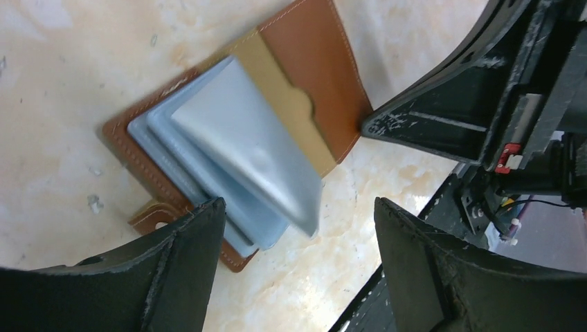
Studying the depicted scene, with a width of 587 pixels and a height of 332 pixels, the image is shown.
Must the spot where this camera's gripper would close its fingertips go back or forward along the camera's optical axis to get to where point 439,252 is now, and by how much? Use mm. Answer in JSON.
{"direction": "back", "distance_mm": 68}

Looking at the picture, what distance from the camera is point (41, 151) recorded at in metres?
0.126

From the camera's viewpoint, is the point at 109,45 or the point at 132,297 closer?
the point at 132,297

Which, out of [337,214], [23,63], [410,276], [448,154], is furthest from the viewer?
[337,214]

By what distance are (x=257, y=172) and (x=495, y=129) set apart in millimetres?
143

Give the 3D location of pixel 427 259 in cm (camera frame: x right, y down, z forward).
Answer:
(3.8, 2.8, 8.7)

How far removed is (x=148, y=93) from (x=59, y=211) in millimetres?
67

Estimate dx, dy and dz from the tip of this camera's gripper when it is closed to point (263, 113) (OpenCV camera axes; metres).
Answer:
(-0.019, -0.048, 0.016)

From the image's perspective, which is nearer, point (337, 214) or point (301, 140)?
point (301, 140)

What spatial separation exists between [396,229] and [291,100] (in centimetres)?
10.6

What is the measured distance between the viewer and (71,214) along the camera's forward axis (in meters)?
0.131

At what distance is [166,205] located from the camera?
0.152 meters

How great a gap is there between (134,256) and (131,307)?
1.4 cm

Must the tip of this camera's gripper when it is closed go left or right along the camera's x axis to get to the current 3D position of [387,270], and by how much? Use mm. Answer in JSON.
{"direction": "right", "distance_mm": 38}

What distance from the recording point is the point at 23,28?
4.85 inches

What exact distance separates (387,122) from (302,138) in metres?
0.062

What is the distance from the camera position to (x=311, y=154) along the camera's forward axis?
0.197 m

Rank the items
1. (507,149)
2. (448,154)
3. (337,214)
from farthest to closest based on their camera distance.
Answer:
(337,214)
(448,154)
(507,149)

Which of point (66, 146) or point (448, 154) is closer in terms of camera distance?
point (66, 146)

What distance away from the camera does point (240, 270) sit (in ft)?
0.576

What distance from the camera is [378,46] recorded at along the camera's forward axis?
0.255m

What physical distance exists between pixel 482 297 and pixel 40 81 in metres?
0.174

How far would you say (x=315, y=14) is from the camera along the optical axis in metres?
0.190

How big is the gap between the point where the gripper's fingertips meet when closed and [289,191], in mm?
10

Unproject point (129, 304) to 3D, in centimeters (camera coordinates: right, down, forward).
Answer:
(-3.8, 3.1, 6.6)

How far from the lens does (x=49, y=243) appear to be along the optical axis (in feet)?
0.415

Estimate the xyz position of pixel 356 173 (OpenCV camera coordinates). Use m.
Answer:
(0.046, 0.006, 0.237)
